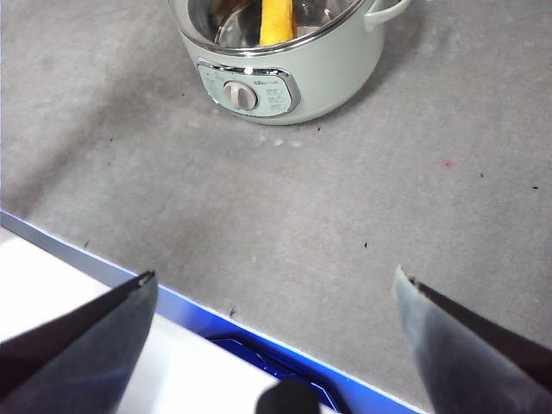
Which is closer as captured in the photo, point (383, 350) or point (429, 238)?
point (383, 350)

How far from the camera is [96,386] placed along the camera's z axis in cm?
9.3

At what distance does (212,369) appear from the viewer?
0.397m

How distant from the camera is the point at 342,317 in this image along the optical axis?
0.391 meters

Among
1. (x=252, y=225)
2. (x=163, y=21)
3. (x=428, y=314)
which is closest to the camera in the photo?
(x=428, y=314)

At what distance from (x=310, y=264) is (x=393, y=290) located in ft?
0.294

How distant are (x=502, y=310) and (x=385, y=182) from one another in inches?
6.77

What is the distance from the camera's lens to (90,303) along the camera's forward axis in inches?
3.94

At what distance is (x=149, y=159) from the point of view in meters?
0.527

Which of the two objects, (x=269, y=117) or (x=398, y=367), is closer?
(x=398, y=367)

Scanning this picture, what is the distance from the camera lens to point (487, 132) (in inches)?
17.50

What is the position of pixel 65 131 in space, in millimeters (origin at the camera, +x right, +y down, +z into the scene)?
(-320, -110, 577)

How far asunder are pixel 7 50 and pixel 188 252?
556mm

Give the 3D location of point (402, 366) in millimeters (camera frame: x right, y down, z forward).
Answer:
(111, 150, 363)

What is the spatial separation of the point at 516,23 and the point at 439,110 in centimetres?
16.6

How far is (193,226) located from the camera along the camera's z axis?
47.1 cm

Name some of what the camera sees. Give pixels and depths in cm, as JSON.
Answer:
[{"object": "corn", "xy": [277, 20], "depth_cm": 47.1}]

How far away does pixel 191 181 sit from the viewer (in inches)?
19.63
